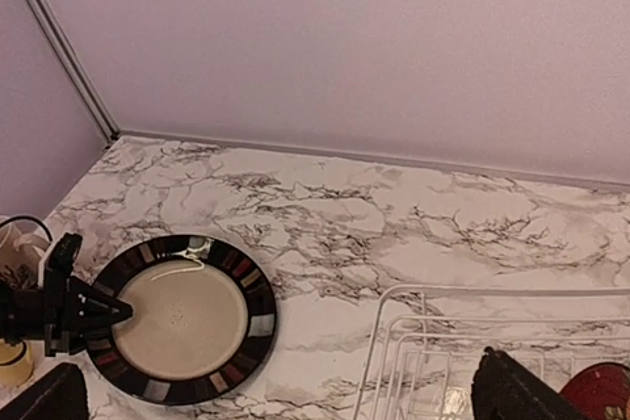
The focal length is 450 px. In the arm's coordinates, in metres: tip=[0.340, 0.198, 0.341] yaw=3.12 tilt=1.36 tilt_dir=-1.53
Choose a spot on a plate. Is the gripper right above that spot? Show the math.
Plate: at (185, 319)
Going straight down, the gripper lands: below the image
Error right in the image ≈ -0.201 m
Error up in the image ≈ 0.243 m
Image right, in the arm's axes = (cos(yaw), sin(yaw)) = (cos(3.12), sin(3.12)) = (-1.000, 0.022)
Image up, in the arm's axes = (-sin(yaw), cos(yaw)) = (-0.022, -1.000)
Move = error right · image right + error up · image up = -0.201 · (-1.000, 0.022) + 0.243 · (-0.022, -1.000) = (0.196, -0.247) m
Target = tip + move = (0.340, 0.198) + (0.196, -0.247) = (0.536, -0.049) m
Distance to move = √(0.196² + (-0.247)²) = 0.315 m
Lined up (within 0.02 m)? 0.315 ≥ 0.02, so no
